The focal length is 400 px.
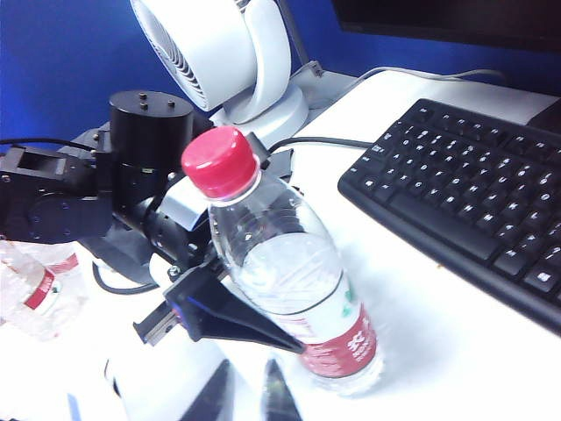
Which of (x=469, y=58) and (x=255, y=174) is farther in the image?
(x=469, y=58)

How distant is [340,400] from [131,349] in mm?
307

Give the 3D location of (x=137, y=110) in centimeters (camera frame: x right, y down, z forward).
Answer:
(-10.6, -7.0, 28.5)

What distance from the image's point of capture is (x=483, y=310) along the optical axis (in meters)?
0.314

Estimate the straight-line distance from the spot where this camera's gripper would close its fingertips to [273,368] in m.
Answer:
0.273

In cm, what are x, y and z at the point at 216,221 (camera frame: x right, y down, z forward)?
(-3.3, 0.6, 19.0)

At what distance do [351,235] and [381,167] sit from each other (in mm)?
82

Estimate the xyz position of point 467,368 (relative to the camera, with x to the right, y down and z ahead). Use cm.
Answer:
(13.1, 11.5, 28.9)

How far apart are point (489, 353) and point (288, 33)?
72.4cm

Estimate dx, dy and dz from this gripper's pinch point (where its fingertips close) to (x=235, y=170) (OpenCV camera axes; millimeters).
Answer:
(-13, -54, 75)

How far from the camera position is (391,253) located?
384 mm

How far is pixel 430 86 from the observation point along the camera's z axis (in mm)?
549

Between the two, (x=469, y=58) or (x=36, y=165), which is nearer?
(x=36, y=165)

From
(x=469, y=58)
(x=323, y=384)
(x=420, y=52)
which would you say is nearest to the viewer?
(x=323, y=384)

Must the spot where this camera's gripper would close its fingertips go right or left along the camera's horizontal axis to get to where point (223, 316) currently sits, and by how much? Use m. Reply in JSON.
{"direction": "left", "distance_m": 0.028}

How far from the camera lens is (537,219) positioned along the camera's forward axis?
315 mm

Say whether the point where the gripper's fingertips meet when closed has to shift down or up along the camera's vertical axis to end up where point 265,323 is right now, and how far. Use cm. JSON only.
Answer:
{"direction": "down", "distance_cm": 3.5}

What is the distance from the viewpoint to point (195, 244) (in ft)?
0.901

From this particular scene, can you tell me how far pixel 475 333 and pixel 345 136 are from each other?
31.6 cm

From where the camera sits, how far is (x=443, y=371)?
0.966ft

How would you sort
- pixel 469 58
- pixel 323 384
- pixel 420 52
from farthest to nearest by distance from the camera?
pixel 420 52, pixel 469 58, pixel 323 384

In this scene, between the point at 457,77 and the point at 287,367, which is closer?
the point at 287,367

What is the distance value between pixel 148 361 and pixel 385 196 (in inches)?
13.24

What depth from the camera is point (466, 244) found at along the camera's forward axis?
1.101 ft

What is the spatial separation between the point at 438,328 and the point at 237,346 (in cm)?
18.3

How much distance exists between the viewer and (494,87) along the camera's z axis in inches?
19.41

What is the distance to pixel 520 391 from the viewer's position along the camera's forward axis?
26.7 centimetres
